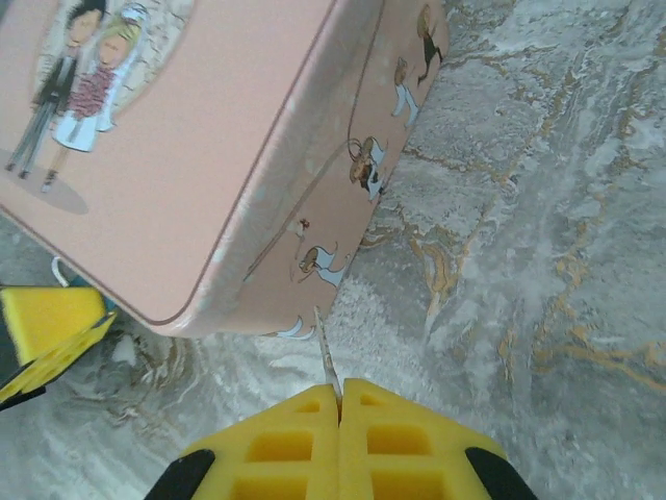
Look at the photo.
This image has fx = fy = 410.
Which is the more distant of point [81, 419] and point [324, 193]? point [81, 419]
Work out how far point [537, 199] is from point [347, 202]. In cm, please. 7.9
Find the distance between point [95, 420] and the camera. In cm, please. 24.9
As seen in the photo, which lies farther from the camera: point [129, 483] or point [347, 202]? point [129, 483]
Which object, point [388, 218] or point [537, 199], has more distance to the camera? point [388, 218]
